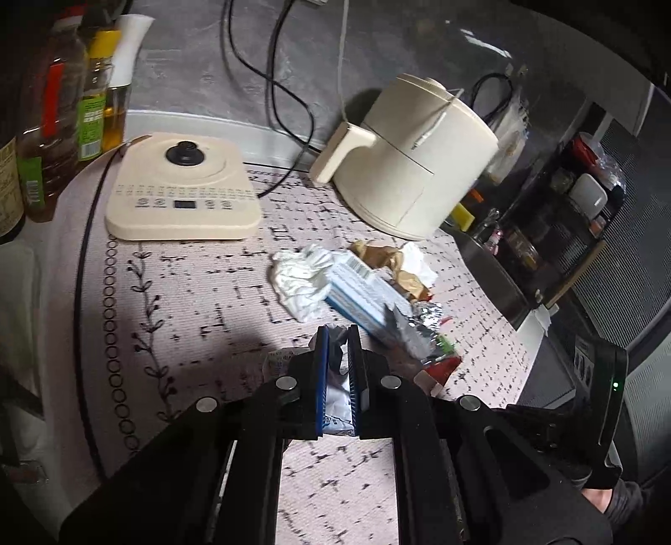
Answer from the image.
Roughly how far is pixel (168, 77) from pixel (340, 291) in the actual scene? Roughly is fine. The 3D distance between pixel (168, 77) and pixel (340, 291) comes to 40 centimeters.
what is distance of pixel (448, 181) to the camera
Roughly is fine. The camera's distance to pixel (448, 181) comes out to 36 centimeters.
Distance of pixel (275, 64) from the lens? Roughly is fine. Pixel (275, 64) appears at a camera distance of 31 centimeters.
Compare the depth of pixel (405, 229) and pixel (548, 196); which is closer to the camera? Between pixel (405, 229) and pixel (548, 196), the lens is nearest to pixel (405, 229).
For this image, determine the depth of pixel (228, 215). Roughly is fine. In this image, the depth of pixel (228, 215) is roughly 24 centimeters.
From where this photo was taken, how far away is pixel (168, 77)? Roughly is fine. The camera depth at pixel (168, 77) is 24 centimeters.
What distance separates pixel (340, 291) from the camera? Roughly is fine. From the lens, pixel (340, 291) is about 25 centimeters away.
